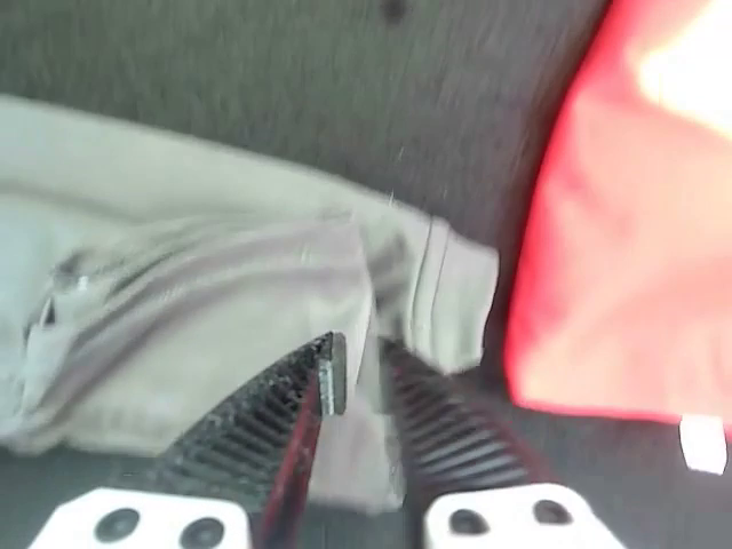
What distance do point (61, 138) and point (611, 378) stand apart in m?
0.196

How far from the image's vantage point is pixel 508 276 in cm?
19.9

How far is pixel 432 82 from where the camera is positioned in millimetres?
181

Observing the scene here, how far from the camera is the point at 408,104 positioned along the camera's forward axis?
0.600 ft

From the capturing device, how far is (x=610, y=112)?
167mm

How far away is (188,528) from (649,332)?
0.526 feet

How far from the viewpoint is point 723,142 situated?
163mm

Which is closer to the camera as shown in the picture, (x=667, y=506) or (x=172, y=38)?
(x=172, y=38)

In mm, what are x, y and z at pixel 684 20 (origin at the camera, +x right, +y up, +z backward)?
(101, 77, -162)

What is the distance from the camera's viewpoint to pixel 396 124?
0.184m

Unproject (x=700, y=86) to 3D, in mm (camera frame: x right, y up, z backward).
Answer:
(107, 56, -163)

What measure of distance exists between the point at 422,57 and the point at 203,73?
0.076 meters

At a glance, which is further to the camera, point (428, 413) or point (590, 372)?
point (590, 372)

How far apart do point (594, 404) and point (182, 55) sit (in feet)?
0.599

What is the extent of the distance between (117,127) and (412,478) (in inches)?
5.92

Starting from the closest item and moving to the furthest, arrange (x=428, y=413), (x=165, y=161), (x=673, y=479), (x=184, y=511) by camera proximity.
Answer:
(x=184, y=511)
(x=428, y=413)
(x=165, y=161)
(x=673, y=479)

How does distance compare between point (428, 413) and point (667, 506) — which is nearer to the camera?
point (428, 413)

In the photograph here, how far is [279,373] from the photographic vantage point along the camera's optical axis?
10.4 centimetres

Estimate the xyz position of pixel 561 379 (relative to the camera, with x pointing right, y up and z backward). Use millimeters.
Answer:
(67, -37, -174)

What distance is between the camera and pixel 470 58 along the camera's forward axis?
180 millimetres

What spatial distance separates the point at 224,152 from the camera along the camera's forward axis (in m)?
0.171

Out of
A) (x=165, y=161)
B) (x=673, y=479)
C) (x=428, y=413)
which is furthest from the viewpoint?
(x=673, y=479)

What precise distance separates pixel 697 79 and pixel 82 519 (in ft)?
0.633
